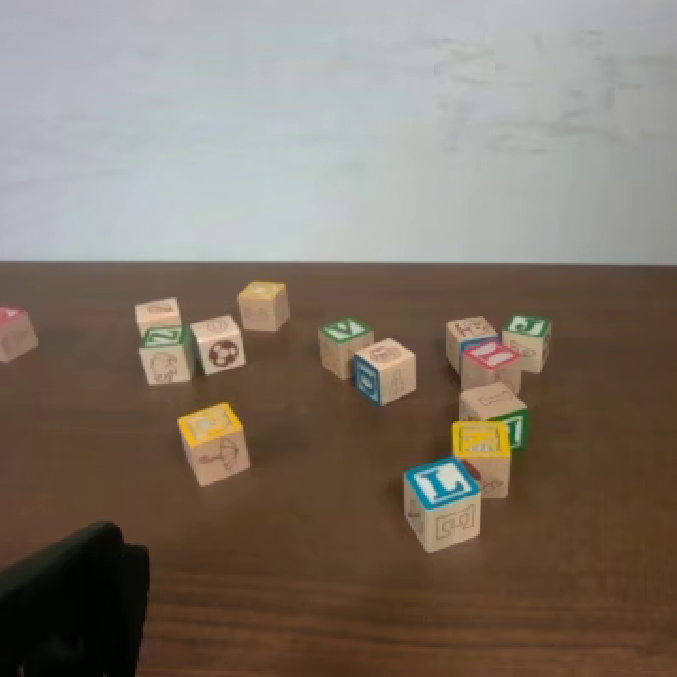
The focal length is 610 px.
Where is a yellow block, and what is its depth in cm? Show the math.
Position in the image: (211, 424)
Opposite edges: (183, 433), (234, 415)
Apparent span = √((234 - 183)² + (433 - 415)²) = 54 px
Actual span ≈ 2.9 cm
Distance = focal length · actual span / apparent span = 610 · 2.9 / 54 = 32.8 cm
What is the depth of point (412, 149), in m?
0.570
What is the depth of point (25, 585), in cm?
6.9
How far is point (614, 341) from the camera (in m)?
0.479
